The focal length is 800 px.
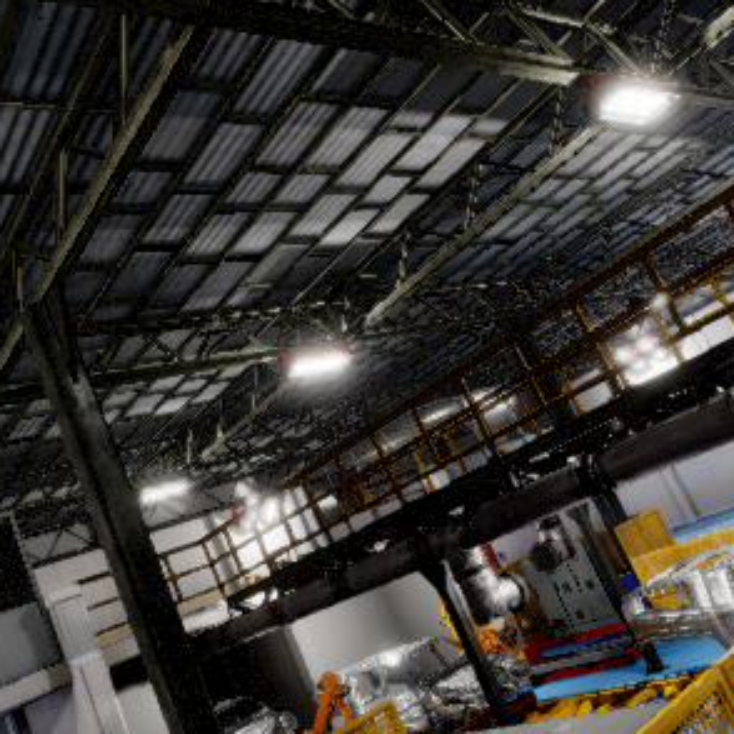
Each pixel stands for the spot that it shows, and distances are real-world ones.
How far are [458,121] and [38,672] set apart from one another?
1168 centimetres

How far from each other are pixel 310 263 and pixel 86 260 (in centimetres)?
486

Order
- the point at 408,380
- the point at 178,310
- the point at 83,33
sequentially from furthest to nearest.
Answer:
the point at 408,380
the point at 178,310
the point at 83,33

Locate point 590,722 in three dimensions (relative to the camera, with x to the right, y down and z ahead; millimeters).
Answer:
(1256, 2047, 4578)

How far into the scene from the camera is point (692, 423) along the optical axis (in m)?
8.51

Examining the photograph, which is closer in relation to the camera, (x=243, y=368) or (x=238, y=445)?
(x=243, y=368)

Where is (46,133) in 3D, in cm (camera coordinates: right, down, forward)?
(-356, -254, 868)

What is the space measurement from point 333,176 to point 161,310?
161 inches

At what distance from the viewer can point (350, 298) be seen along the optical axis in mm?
17785

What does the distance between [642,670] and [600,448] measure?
683 cm

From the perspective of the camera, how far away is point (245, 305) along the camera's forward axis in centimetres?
1576

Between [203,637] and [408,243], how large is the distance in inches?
355

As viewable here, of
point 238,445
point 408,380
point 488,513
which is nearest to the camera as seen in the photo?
point 488,513

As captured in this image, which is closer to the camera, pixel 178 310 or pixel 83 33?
pixel 83 33

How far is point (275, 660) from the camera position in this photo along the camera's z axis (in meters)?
21.9

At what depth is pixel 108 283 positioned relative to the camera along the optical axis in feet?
40.2

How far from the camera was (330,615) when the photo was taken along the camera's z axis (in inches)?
866

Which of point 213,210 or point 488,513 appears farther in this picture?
point 213,210

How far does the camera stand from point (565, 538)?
15.5 meters

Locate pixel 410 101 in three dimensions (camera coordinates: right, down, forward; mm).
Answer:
(549, -3685, 11571)

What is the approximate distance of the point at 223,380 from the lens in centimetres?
1944

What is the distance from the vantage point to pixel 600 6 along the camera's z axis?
1157 centimetres

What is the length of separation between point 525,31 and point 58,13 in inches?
224
